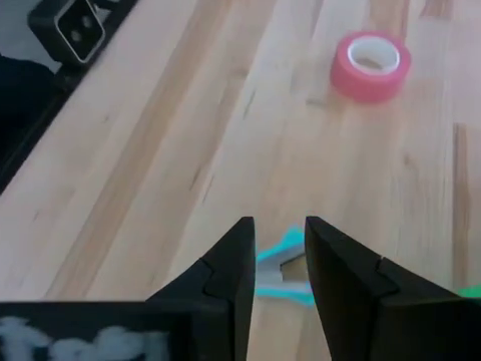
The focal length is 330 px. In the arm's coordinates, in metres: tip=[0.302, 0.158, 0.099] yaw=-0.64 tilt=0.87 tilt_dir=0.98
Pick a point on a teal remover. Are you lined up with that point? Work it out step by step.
Teal remover: pixel (282, 270)
Where the gripper would land if lowered vertically: (284, 293)
Offset right in the picture ≈ -0.001 m
Offset up in the picture ≈ 0.014 m
Picture right, in the arm's axes = (cos(yaw), sin(yaw)) = (cos(-0.64), sin(-0.64)) = (0.802, -0.597)
Picture up, in the arm's axes = (-sin(yaw), cos(yaw)) = (0.597, 0.802)
Move = offset right × picture right + offset up × picture up = -0.001 × (0.802, -0.597) + 0.014 × (0.597, 0.802) = (0.008, 0.012) m
Goal = tip + move = (0.302, 0.158) + (0.008, 0.012) = (0.310, 0.170) m
Distance to move = √(0.008² + 0.012²) = 0.014 m
Lined up (within 0.02 m)? 0.014 < 0.02, so yes
